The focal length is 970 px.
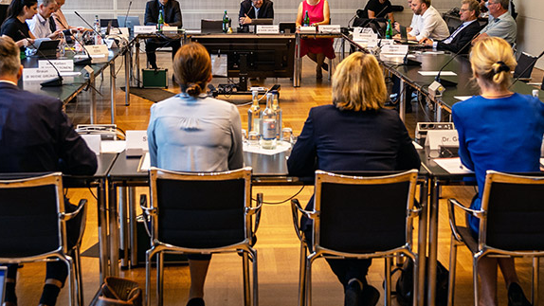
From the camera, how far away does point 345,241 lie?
12.8 ft

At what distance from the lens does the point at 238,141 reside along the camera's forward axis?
4.27m

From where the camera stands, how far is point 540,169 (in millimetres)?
4291

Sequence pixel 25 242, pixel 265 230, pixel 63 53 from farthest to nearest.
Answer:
pixel 63 53 > pixel 265 230 > pixel 25 242

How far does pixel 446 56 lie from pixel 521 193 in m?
4.97

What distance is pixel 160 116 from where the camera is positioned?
4219 millimetres

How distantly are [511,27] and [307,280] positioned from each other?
20.6 feet

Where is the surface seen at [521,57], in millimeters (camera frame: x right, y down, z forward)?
(2143, -821, 8321)

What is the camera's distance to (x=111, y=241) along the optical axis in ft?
15.2

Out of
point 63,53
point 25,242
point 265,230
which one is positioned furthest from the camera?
point 63,53

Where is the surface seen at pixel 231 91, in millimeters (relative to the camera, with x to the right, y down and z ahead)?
(-408, -623, 9845)

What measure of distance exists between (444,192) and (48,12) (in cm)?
451

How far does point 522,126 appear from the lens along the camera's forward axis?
4.14m

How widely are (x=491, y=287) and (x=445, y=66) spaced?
4099 mm

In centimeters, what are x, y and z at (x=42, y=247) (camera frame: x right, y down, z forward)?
(-91, 38, 385)

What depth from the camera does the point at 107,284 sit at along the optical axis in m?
3.93

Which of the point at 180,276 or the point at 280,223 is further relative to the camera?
the point at 280,223

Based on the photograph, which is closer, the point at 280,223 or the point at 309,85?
the point at 280,223

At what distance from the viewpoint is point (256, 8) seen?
12509 mm

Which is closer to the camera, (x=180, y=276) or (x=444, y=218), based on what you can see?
(x=180, y=276)

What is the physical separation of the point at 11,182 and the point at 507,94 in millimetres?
2107

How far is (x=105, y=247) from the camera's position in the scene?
14.5ft

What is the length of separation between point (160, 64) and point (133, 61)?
1.40 meters
